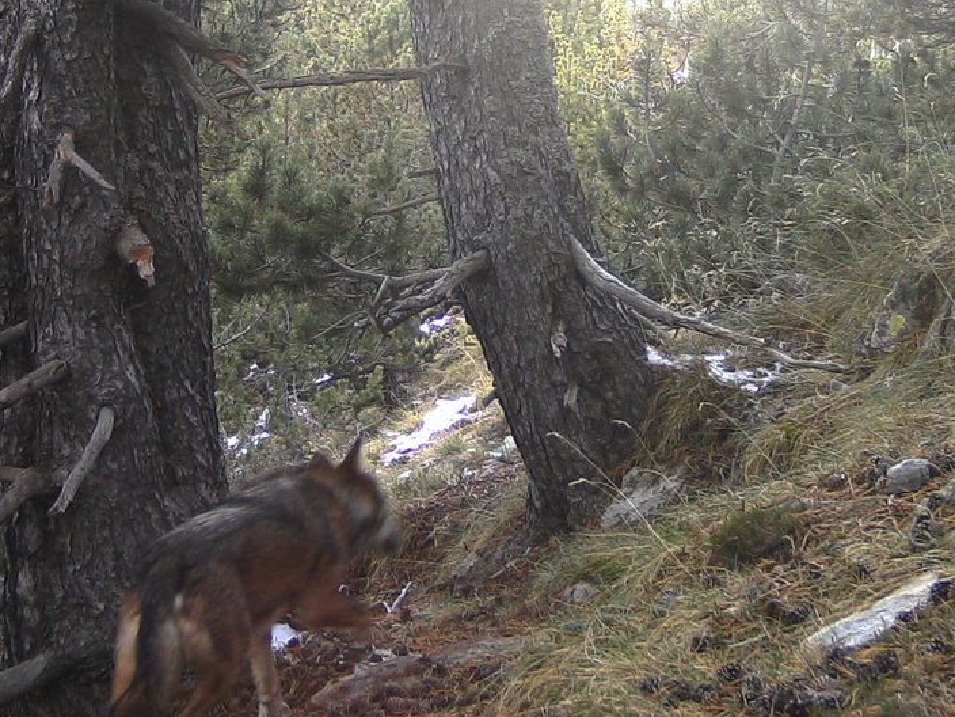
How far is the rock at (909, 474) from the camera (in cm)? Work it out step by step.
Edge pixels: (883, 480), (935, 471)
Real size ~ 18.0 cm
Size in the image = sqrt((935 - 883)**2 + (480 - 471)**2) = 53 px
Focal length ~ 1260 px
Depth = focal length * real size / size in the image = 1260 * 18.0 / 53 = 427.9 cm
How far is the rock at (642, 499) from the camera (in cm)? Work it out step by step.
Edge pixels: (600, 525), (682, 481)
Real size ~ 37.9 cm
Size in the image = sqrt((682 - 600)**2 + (525 - 481)**2) = 93 px
Depth = focal length * real size / size in the image = 1260 * 37.9 / 93 = 513.5 cm
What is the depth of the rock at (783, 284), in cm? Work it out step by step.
Edge pixels: (760, 287), (814, 286)
Real size ~ 28.6 cm
Size in the image = sqrt((814 - 760)**2 + (287 - 286)**2) = 54 px
Depth = focal length * real size / size in the image = 1260 * 28.6 / 54 = 667.3 cm
